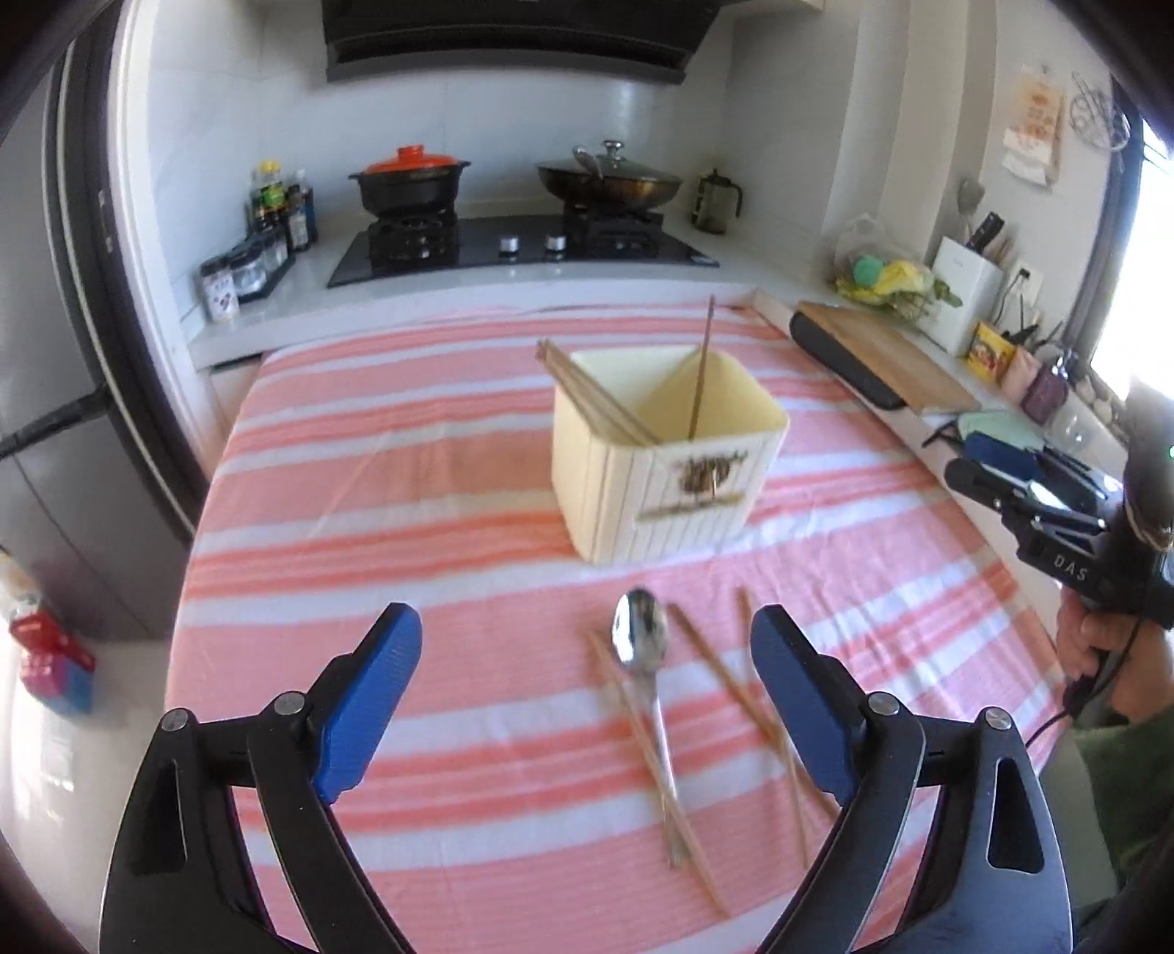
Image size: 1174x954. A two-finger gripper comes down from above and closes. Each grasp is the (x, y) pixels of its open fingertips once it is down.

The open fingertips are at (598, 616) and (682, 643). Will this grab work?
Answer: Yes

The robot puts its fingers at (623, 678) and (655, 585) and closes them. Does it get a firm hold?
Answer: No

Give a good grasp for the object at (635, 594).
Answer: [[598, 622], [680, 641]]

